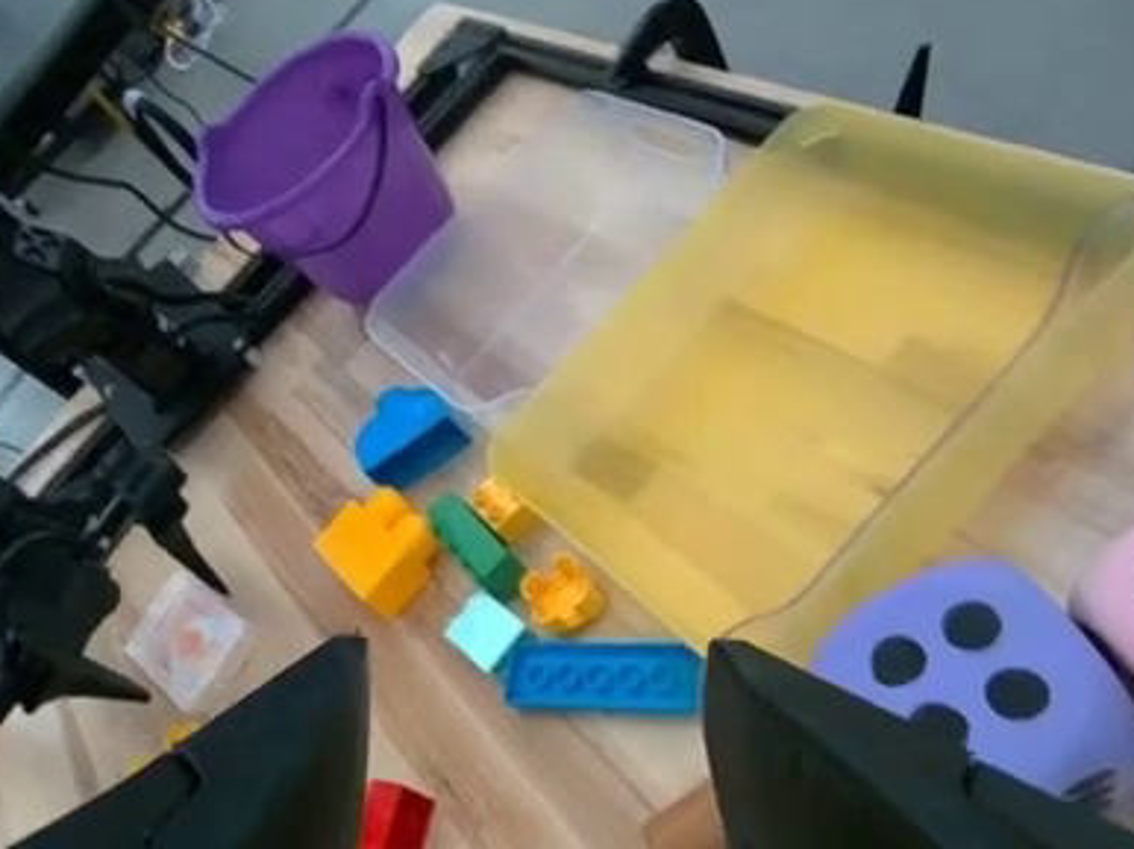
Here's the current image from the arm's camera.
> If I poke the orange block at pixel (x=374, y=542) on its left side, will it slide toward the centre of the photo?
yes
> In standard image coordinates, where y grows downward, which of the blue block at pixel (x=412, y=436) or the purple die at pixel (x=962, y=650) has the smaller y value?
the blue block
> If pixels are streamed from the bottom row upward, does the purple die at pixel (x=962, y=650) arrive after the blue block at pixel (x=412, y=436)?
no
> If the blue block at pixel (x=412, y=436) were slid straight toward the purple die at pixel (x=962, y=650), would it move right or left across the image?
right
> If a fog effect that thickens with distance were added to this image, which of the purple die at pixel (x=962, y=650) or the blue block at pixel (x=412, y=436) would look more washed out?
the blue block
